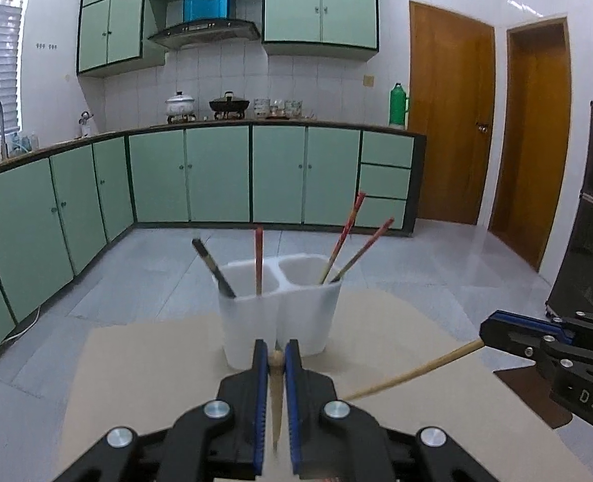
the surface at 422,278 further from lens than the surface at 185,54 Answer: No.
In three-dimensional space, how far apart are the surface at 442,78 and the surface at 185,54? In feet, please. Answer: 7.3
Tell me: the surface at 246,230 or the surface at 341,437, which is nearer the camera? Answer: surface at 341,437
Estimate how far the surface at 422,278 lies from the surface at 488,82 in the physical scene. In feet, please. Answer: 6.9
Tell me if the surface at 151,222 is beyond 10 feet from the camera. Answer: No.
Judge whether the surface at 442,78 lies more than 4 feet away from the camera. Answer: Yes.
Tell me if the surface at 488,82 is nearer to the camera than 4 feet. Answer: No.
